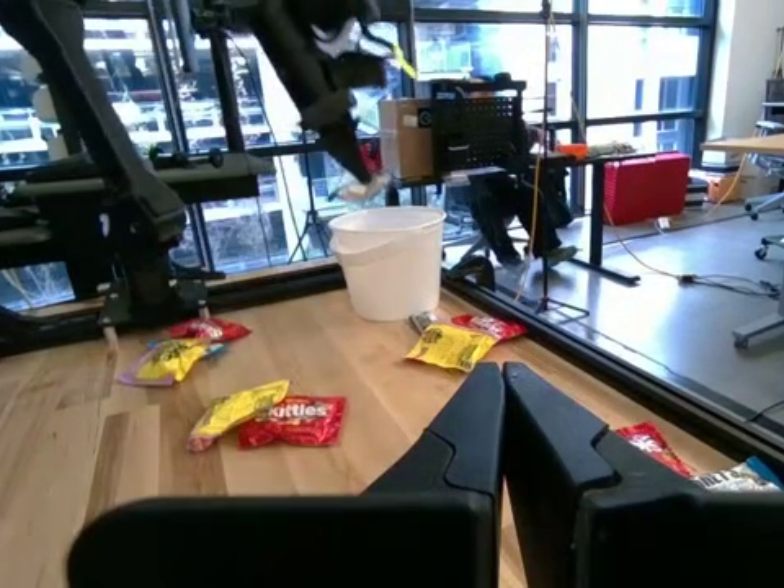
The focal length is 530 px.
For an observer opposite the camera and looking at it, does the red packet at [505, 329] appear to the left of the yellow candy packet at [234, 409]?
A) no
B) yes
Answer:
B
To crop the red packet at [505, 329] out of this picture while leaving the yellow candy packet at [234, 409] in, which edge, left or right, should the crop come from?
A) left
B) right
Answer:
B
